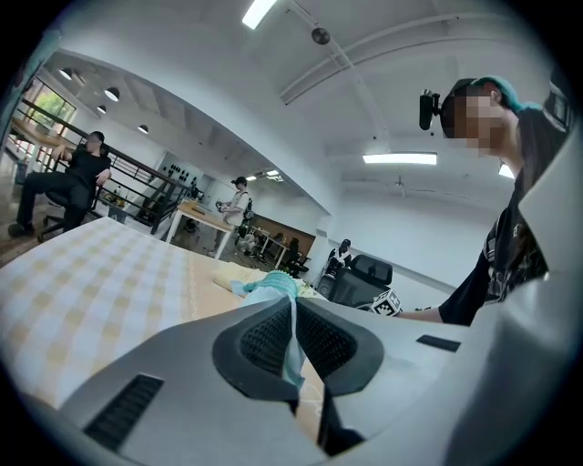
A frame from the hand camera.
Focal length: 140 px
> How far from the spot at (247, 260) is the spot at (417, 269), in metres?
4.047 metres.
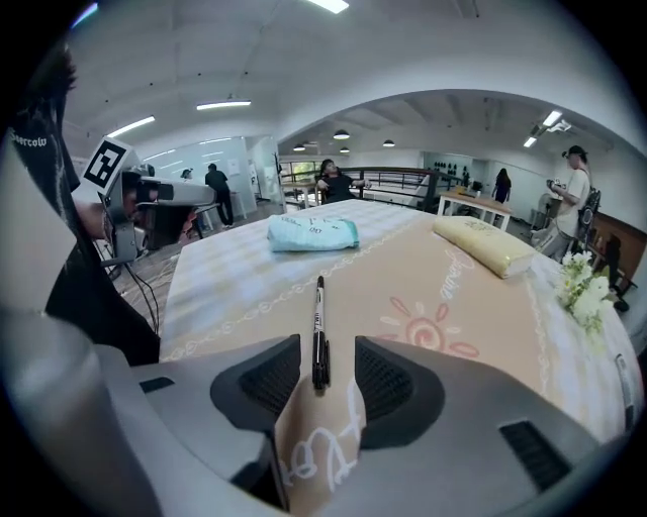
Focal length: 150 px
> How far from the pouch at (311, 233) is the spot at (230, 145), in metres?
5.476 metres.
